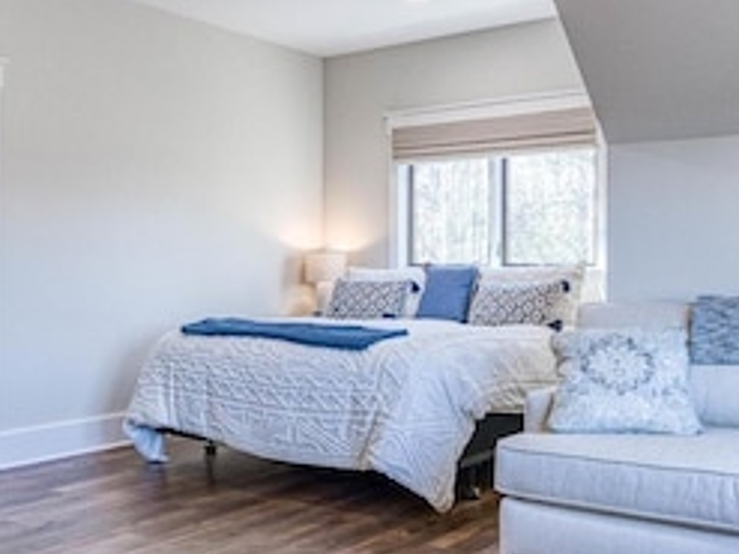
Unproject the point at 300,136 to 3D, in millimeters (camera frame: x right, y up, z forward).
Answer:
(-474, 1045, 6433)

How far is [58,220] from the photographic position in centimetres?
506

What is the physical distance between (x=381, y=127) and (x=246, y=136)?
95 cm

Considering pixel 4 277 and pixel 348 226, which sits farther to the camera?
pixel 348 226

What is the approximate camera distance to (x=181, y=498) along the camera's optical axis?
164 inches

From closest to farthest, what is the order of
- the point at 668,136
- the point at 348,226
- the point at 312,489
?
the point at 668,136 → the point at 312,489 → the point at 348,226

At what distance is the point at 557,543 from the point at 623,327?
39.5 inches

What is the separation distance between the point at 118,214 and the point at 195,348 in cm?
122

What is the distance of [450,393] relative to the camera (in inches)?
152

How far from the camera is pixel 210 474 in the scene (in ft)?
15.2

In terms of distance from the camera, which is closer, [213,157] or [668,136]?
[668,136]

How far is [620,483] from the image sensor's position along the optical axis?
8.44 feet

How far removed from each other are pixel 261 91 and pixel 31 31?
1639mm

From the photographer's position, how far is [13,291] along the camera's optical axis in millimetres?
4887

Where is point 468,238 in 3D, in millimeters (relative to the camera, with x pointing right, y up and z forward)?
(712, 278, 5987)

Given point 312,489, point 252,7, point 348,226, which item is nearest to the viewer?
point 312,489

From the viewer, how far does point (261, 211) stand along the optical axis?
6.19 m

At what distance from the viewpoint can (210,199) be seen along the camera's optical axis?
584 cm

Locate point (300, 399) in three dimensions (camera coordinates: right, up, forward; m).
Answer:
(-0.29, -0.55, 4.04)

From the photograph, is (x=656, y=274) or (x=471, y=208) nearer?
(x=656, y=274)

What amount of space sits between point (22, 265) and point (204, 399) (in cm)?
133

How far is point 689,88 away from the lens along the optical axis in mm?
3346

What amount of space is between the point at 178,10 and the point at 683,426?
409 centimetres
